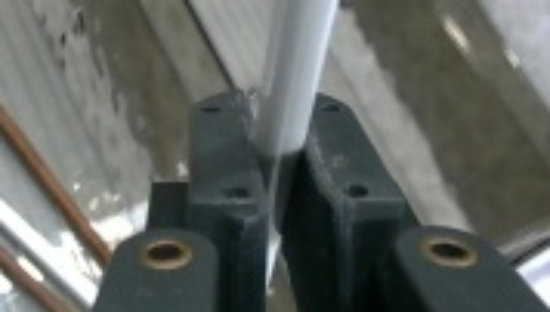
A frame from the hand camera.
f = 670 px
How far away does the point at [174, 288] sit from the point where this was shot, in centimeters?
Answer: 6.7 centimeters.
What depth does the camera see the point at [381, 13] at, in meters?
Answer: 0.386 meters.
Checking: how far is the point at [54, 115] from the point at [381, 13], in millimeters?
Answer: 197 millimeters.
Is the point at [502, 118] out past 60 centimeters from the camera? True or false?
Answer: False.
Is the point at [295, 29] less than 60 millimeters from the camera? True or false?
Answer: False.
